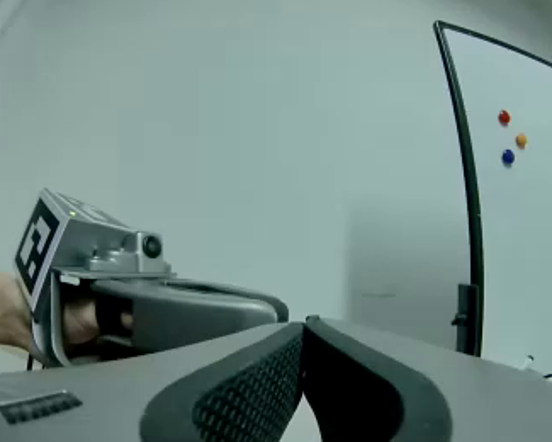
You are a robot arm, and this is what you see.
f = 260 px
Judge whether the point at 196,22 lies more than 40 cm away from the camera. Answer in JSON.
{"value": true}
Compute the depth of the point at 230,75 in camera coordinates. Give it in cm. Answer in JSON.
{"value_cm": 86.5}
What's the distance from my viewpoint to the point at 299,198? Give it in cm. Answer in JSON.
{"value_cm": 82.0}
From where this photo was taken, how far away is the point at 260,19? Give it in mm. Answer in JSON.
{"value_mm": 903}
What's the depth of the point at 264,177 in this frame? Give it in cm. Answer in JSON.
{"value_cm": 82.4}
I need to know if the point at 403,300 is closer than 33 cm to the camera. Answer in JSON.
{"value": false}
